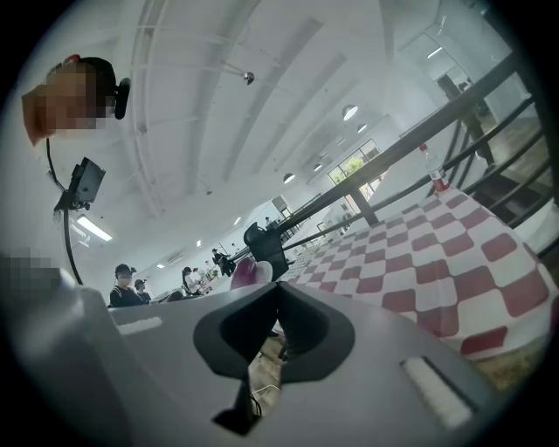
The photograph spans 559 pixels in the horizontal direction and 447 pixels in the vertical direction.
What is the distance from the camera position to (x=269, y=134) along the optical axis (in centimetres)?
401.8

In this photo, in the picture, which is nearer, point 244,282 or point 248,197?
point 244,282

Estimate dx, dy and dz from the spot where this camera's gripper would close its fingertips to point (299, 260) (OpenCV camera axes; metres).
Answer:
(0.147, 0.249, 0.843)

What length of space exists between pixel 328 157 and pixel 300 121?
2.761 meters

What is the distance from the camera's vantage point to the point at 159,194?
3043mm

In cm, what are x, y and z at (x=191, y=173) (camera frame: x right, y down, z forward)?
(-265.6, -140.0, 342.2)

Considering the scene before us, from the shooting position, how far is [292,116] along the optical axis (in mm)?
3749

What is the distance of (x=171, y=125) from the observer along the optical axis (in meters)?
1.896

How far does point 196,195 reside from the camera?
4.384 metres

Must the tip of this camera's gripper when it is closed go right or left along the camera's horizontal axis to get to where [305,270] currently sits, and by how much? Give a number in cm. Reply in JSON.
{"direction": "right", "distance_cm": 15.6}

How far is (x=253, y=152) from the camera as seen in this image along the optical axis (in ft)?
14.320

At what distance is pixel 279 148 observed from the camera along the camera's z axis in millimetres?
4886

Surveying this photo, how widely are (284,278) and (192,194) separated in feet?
15.914

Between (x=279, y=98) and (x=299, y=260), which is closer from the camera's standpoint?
(x=299, y=260)

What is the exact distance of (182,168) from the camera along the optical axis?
3069mm

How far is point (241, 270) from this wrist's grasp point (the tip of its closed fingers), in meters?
0.210

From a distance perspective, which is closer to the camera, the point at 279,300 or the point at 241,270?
the point at 279,300

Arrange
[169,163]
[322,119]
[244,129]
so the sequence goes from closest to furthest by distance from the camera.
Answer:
[169,163] → [244,129] → [322,119]

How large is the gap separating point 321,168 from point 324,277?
21.869 feet

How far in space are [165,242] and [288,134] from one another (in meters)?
6.146

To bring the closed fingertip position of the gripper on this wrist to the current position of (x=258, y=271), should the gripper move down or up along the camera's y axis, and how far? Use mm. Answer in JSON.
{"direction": "down", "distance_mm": 70}

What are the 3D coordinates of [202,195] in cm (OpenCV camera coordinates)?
(-292.1, -89.5, 450.0)

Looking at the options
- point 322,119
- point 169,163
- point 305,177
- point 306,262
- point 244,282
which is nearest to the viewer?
point 244,282

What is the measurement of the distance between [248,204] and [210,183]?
1716 millimetres

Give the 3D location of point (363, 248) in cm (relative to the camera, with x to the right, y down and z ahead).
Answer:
(38.5, 13.2, 54.4)

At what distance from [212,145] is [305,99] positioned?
3.157 m

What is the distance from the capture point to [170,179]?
3.014 metres
